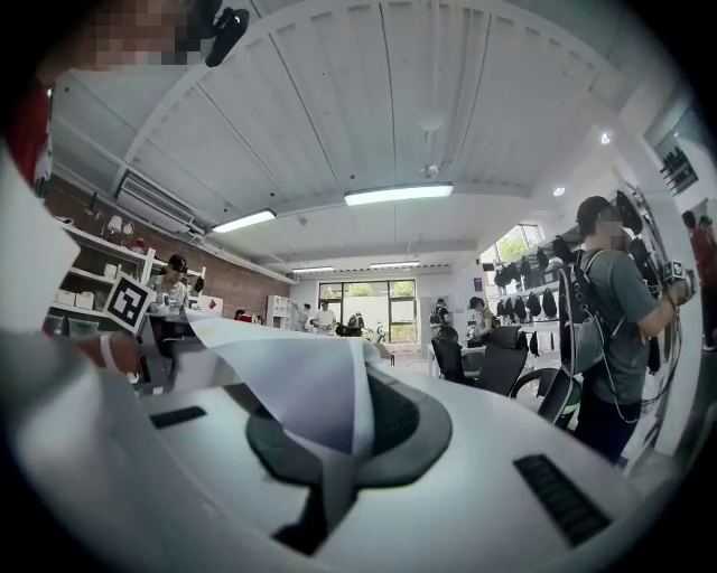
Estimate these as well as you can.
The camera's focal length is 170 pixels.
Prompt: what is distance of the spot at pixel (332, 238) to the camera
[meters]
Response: Approx. 3.447 m

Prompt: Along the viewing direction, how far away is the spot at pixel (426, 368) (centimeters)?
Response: Approx. 347.9 cm

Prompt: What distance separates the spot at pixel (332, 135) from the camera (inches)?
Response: Approx. 52.1 in

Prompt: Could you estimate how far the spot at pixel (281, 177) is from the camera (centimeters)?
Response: Approx. 179.5 cm

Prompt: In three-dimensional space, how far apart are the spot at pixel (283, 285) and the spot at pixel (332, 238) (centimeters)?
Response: Approx. 324.9 cm

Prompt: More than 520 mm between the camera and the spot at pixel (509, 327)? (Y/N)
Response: Y

